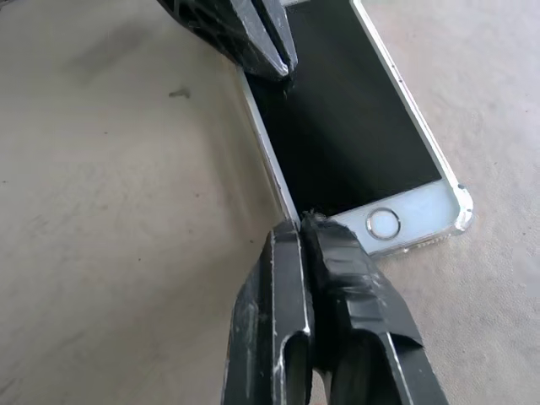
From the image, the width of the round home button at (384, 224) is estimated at 1 centimeter.
